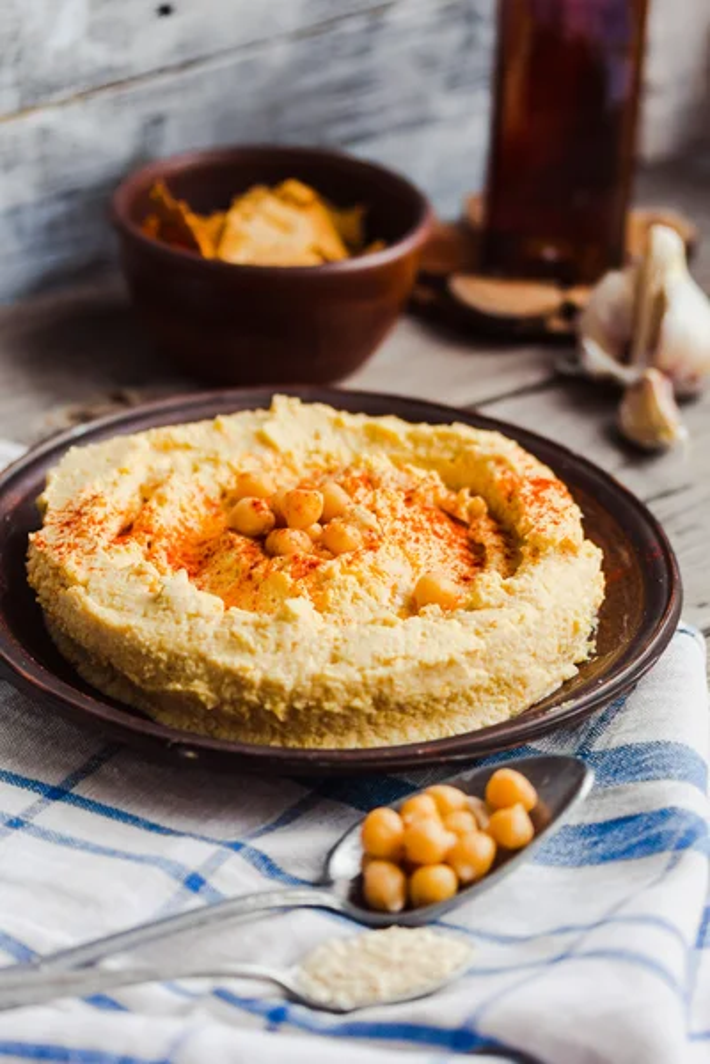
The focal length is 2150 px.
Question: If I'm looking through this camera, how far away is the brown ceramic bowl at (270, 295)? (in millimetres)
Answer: 720 mm

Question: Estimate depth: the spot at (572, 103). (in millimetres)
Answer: 797 mm

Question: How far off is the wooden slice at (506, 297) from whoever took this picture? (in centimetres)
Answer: 81.9 cm

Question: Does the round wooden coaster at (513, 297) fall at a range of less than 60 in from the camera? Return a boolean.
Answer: True

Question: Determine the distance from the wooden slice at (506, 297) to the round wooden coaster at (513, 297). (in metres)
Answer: 0.003 m

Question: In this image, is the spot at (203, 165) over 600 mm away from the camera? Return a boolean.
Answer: True

